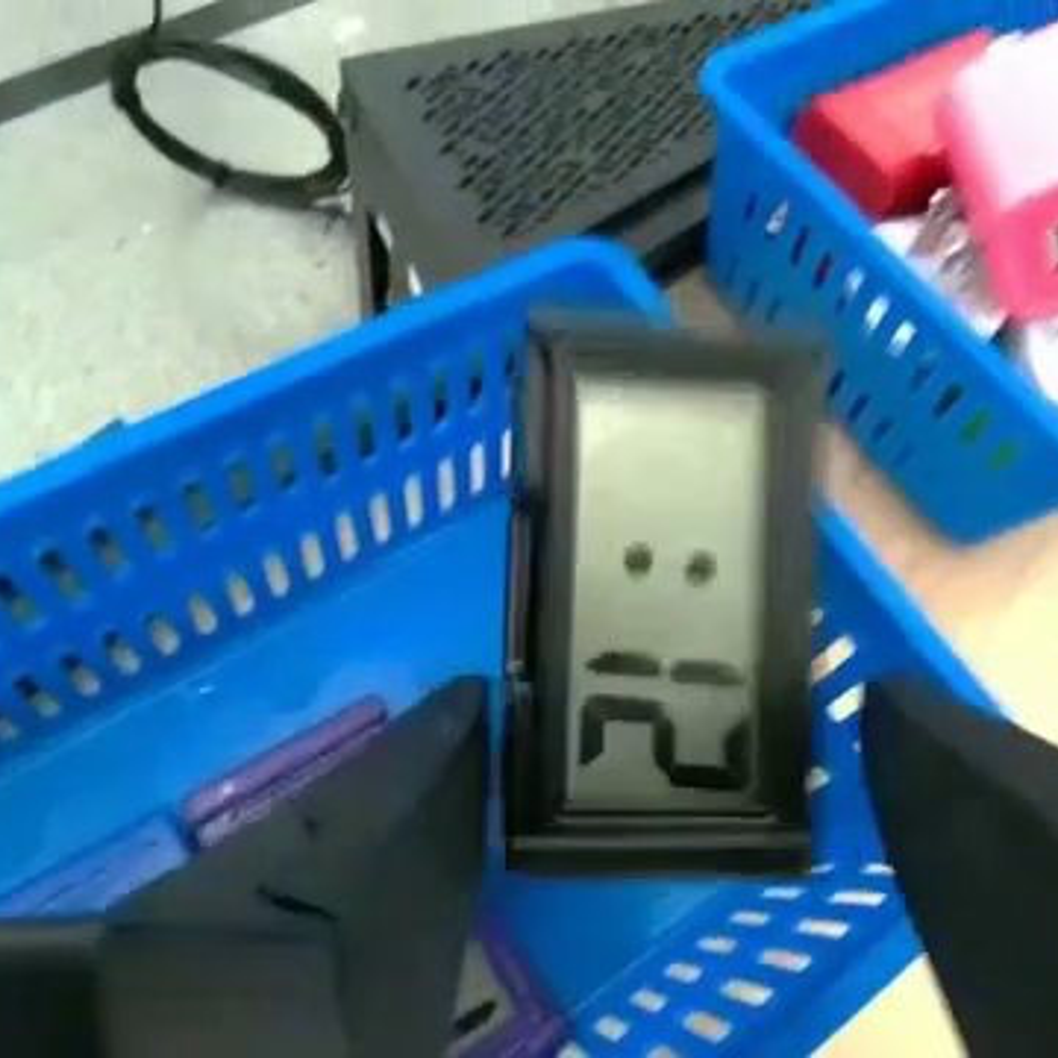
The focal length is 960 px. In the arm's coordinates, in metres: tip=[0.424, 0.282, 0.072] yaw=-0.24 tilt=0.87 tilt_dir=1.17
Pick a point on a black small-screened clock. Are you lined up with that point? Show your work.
Black small-screened clock: pixel (653, 633)
Where the gripper would land, going straight down: (672, 706)
Error right in the picture ≈ -0.006 m
Error up in the picture ≈ 0.003 m
Picture right, in the arm's axes = (cos(yaw), sin(yaw)) = (cos(-0.24), sin(-0.24)) = (0.971, -0.238)
Picture up, in the arm's axes = (-sin(yaw), cos(yaw)) = (0.238, 0.971)
Move = error right × picture right + error up × picture up = -0.006 × (0.971, -0.238) + 0.003 × (0.238, 0.971) = (-0.005, 0.004) m
Target = tip + move = (0.424, 0.282) + (-0.005, 0.004) = (0.419, 0.286) m
Length of the move = √((-0.005)² + 0.004²) = 0.006 m
Lined up (within 0.02 m)? 0.006 < 0.02, so yes
